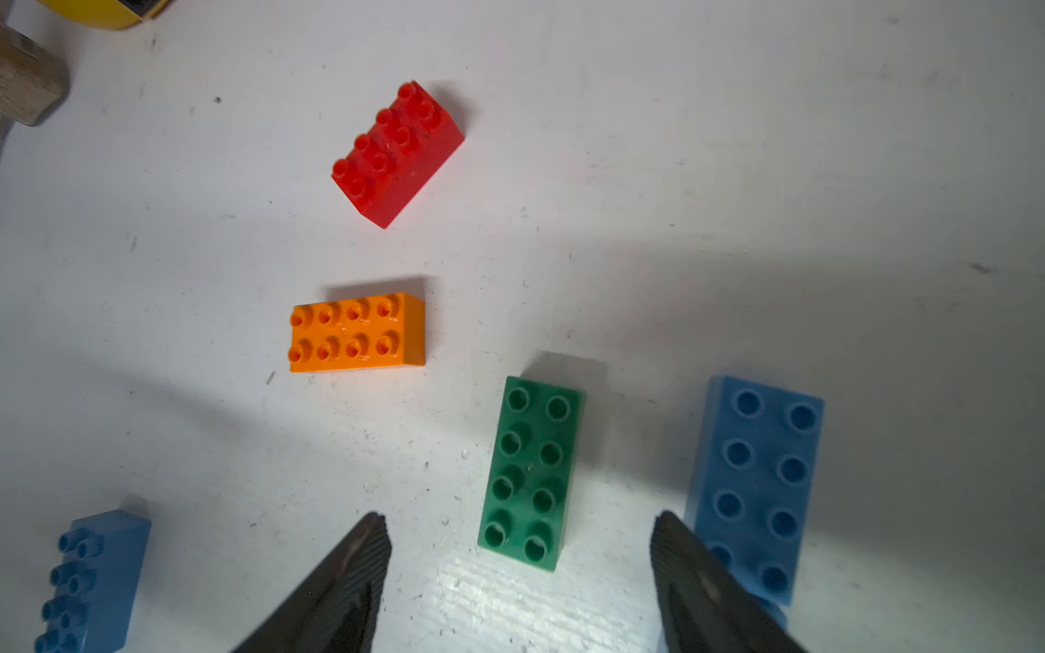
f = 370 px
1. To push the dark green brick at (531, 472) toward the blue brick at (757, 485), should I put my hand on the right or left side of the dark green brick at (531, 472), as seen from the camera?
Left
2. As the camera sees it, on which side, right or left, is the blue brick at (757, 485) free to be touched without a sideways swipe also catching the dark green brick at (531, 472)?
Right
